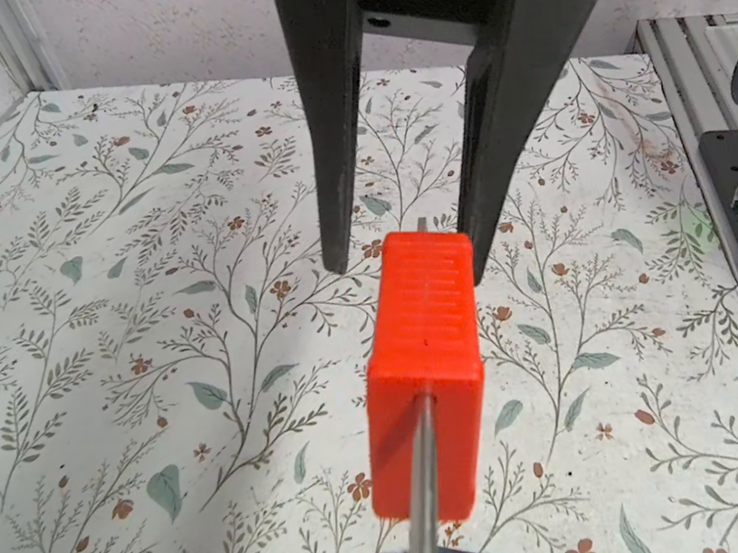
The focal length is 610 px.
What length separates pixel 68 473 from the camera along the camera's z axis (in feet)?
1.289

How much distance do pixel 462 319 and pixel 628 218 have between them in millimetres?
385

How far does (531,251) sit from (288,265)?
7.33 inches

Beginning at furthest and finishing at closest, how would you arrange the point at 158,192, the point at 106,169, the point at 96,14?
the point at 96,14, the point at 106,169, the point at 158,192

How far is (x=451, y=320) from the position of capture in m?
0.114

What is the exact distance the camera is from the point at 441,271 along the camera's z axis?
0.418ft

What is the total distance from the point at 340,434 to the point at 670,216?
0.289 metres

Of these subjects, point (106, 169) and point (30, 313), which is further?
point (106, 169)

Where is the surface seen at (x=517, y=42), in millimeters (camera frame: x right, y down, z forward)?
(35, -52, 139)

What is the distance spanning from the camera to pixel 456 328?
113 mm

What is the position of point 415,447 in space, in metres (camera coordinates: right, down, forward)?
(0.008, 0.028, 0.110)

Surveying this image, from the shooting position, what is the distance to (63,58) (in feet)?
2.576

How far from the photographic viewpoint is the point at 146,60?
2.536 feet

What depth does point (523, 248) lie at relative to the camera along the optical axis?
44.8cm

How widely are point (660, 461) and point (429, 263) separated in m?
0.265

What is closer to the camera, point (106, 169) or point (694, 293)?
point (694, 293)

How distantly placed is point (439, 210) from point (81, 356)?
28.0 cm

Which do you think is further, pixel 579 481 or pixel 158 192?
pixel 158 192

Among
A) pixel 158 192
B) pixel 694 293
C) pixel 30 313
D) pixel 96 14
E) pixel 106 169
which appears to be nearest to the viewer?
pixel 694 293

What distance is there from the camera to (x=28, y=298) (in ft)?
1.663

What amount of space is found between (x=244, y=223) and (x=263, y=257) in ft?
0.162

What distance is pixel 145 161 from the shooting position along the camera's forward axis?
0.610 metres

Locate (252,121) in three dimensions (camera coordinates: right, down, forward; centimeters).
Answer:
(-11.7, -14.9, 62.6)
